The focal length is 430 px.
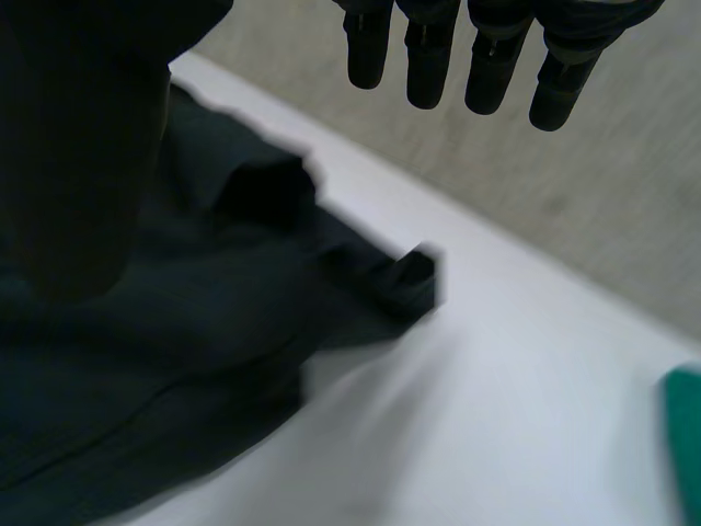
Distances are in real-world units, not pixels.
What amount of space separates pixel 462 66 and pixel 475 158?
12.7 centimetres

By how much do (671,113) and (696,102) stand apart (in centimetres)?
2.3

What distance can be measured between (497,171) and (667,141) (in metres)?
0.197

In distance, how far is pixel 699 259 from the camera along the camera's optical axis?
20.46 inches

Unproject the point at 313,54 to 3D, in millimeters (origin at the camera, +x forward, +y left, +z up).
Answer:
(695, 53, 332)

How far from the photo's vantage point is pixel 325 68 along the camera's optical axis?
694 mm

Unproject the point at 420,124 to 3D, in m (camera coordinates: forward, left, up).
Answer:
(0.647, -0.110, 0.203)

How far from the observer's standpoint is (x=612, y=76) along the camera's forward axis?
0.513 meters

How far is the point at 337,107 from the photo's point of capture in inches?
27.79

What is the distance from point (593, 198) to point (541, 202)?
0.207ft

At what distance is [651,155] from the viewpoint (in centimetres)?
51.7

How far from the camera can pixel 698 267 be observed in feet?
1.715

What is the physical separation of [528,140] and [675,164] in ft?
0.555

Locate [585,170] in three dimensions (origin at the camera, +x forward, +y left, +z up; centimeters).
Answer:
(55.8, -31.1, 11.6)

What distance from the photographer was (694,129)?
488 millimetres

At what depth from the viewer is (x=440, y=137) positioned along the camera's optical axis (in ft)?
2.095

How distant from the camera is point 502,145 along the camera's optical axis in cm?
60.0
